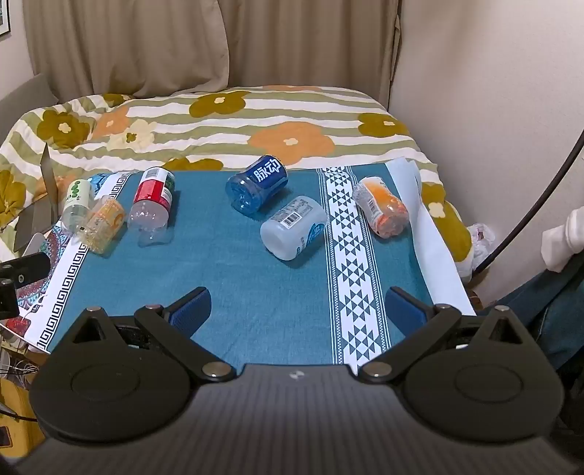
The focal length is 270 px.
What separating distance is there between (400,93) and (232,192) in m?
1.130

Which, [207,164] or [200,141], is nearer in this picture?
[207,164]

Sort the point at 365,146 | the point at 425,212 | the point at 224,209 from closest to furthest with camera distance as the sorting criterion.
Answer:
the point at 425,212, the point at 224,209, the point at 365,146

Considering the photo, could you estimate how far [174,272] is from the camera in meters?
0.339

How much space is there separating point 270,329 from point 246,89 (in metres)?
1.137

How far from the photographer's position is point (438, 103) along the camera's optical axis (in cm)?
82.3

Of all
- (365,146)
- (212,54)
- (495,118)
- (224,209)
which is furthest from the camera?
(212,54)

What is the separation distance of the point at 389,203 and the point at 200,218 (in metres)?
0.276

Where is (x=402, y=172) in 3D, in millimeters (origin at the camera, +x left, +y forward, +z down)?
(-200, 457, -118)

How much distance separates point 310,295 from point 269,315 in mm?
55

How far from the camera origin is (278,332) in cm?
29.2

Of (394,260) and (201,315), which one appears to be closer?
(201,315)

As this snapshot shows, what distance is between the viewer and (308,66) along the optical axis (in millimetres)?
1205

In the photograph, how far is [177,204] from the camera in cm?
41.8

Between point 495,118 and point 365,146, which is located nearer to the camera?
point 495,118

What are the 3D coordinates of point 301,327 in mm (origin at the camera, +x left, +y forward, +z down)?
(-11, 296, 101)

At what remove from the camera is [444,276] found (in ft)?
0.914

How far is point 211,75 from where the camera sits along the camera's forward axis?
1.143 m

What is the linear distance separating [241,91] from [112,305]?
1080 mm

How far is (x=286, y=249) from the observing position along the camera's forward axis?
32.3 centimetres

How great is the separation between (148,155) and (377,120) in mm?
857

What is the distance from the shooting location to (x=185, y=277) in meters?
0.335

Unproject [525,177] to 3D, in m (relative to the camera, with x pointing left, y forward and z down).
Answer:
(-0.590, 0.489, -0.145)
